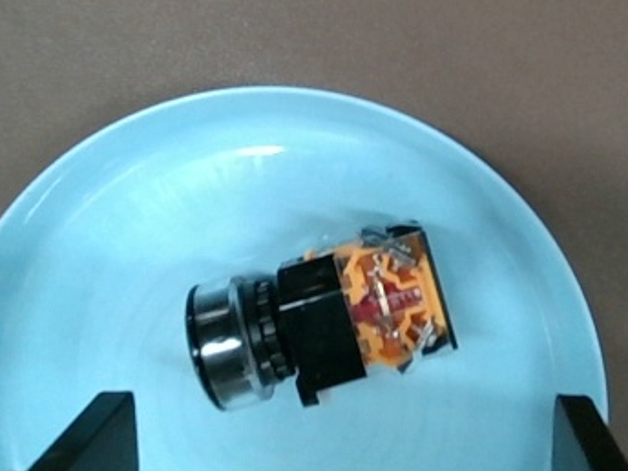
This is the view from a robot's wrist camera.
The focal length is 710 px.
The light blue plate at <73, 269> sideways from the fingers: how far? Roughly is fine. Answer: 8 cm left.
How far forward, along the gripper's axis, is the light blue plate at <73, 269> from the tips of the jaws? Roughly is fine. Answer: About 4 cm.
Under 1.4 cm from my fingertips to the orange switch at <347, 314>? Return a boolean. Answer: False
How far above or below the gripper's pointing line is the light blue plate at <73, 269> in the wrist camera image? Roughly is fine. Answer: 3 cm up.
